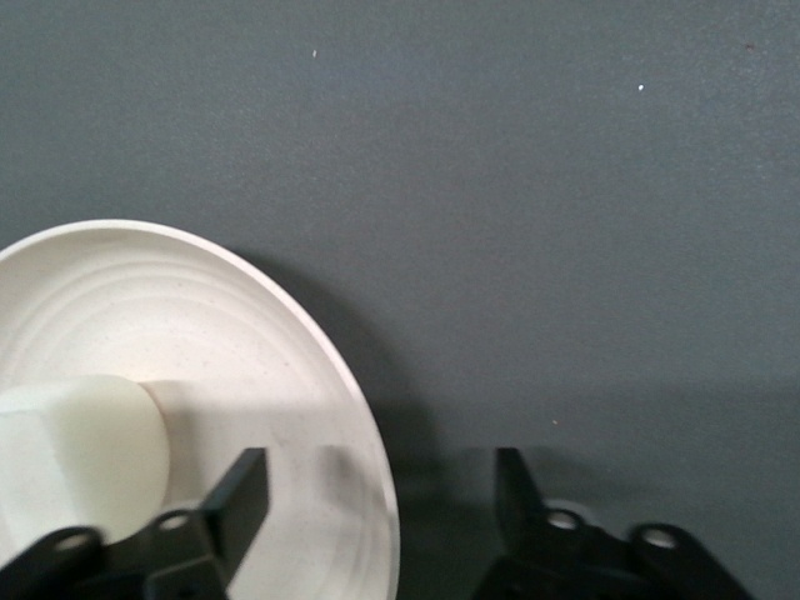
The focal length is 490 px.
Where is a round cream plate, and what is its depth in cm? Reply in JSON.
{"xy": [143, 303], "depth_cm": 17.8}
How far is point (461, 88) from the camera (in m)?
0.16
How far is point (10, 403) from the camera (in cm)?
13.9
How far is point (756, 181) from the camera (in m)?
0.14
